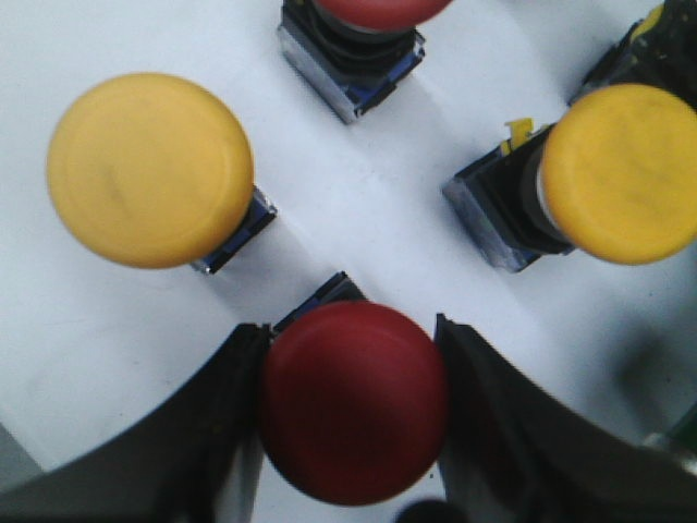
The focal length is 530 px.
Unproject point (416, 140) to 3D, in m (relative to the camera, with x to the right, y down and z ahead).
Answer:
(0.023, -0.033, 0.184)

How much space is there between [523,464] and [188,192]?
0.07 m

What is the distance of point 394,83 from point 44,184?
4.51 inches

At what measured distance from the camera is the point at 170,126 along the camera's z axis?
102mm

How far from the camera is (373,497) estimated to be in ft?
0.33

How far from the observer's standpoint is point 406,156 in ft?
0.60

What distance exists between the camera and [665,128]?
112 mm

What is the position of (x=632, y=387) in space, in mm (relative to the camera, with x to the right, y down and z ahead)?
(99, 53, 189)

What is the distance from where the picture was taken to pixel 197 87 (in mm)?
105

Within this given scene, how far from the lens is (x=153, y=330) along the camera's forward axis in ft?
0.56

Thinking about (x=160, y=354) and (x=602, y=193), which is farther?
(x=160, y=354)

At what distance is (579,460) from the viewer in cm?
6.9

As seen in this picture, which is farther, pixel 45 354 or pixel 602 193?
pixel 45 354

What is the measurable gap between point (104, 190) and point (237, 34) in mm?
98

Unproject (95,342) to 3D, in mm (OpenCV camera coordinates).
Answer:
(-80, 33, 170)

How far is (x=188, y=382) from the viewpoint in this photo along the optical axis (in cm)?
9.2

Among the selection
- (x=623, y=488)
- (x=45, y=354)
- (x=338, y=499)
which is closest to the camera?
(x=623, y=488)

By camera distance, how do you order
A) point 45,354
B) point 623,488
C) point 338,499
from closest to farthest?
point 623,488, point 338,499, point 45,354

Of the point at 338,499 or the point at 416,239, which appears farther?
the point at 416,239

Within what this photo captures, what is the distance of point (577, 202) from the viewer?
0.11 metres

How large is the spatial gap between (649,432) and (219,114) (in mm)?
181

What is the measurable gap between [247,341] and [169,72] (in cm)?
10.7
